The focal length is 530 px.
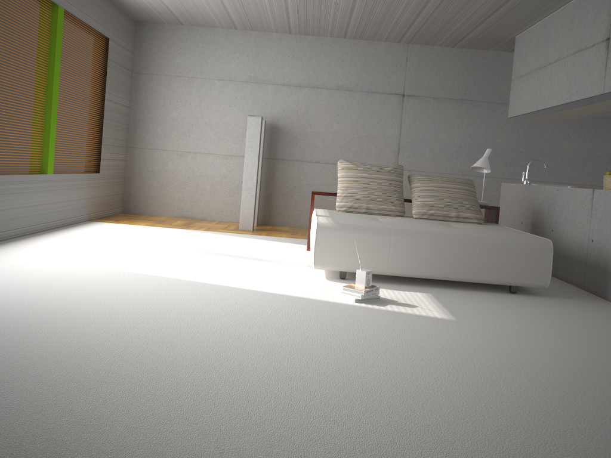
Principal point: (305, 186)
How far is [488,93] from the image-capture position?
8.61m

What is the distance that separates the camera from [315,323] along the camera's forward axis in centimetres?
335

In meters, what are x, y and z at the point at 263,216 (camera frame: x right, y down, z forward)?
(-0.69, 0.48, 8.69)

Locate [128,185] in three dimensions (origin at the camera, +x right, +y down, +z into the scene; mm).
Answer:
(-2917, -27, 8696)

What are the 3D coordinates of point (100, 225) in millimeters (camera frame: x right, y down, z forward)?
(-2733, 511, 7032)

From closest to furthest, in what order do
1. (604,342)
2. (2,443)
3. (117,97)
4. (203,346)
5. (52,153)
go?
(2,443) < (203,346) < (604,342) < (52,153) < (117,97)

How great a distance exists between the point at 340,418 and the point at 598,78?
15.6 feet

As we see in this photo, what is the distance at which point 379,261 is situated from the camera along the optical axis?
15.4ft

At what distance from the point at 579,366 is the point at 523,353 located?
11.5 inches

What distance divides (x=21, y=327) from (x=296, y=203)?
238 inches

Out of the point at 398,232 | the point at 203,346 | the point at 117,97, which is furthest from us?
the point at 117,97

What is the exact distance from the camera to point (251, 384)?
2.34 meters

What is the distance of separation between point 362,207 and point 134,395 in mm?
4072

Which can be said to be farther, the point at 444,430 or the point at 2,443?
the point at 444,430

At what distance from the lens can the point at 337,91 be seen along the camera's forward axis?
28.3 ft

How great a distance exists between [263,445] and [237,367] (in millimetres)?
706

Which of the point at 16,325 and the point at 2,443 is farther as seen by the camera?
the point at 16,325

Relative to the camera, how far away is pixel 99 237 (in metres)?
6.00

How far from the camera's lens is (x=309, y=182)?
8.67 metres

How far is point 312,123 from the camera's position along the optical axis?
28.3 ft

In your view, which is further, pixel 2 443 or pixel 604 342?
pixel 604 342

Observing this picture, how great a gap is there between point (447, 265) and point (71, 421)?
3508mm

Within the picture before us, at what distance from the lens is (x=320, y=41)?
860 cm
